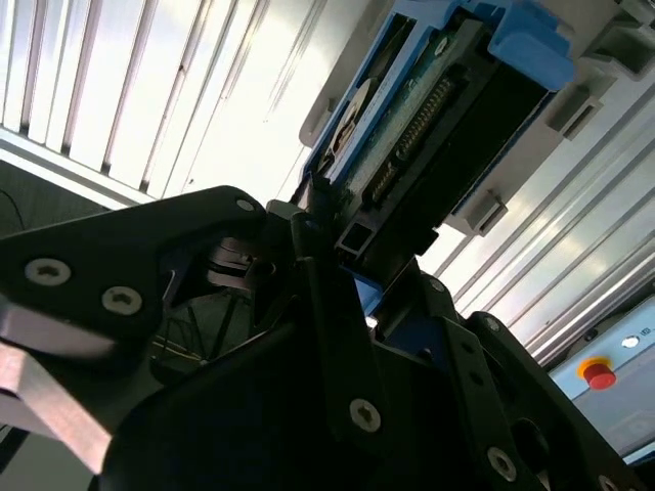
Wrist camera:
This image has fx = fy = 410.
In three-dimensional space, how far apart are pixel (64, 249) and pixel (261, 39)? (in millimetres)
Estimated: 317 mm.
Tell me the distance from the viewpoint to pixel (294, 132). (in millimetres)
Approximately 378 mm.
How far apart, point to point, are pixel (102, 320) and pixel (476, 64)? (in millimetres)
~94 mm
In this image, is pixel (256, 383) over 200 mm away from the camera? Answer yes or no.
No
